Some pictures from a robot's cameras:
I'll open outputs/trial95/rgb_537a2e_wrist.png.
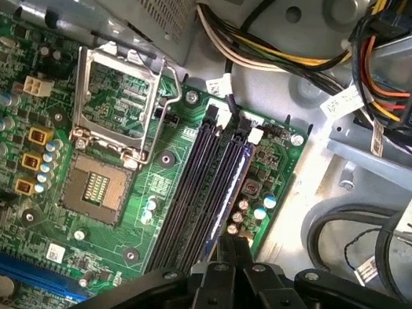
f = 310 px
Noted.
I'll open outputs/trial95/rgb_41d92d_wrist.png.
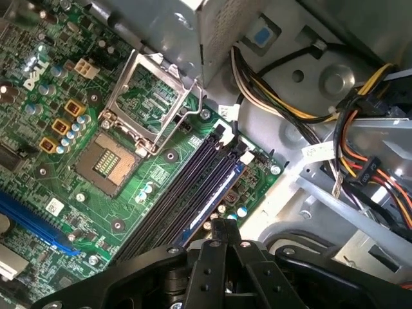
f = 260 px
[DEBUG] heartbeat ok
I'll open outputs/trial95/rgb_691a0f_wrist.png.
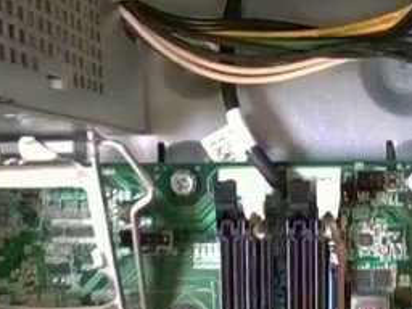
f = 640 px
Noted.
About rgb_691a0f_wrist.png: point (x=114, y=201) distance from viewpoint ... 8 inches
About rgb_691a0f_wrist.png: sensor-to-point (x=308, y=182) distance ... 7 inches
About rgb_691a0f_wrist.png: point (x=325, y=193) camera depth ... 7 inches
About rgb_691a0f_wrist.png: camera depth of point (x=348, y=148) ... 8 inches
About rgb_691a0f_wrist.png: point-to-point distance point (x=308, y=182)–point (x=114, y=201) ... 2 inches
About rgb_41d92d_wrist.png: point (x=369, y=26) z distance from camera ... 7 inches
